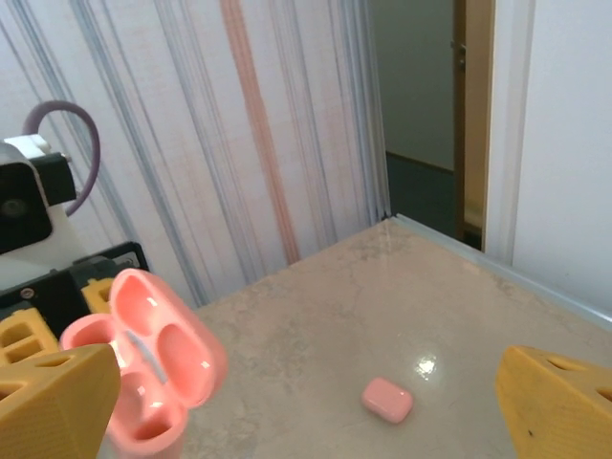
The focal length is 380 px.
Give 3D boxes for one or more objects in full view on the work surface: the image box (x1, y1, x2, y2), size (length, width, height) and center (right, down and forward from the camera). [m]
pink eraser: [361, 378, 413, 424]; [0.056, 0.042, 0.020]; [0.103, 0.218, 0.476] m

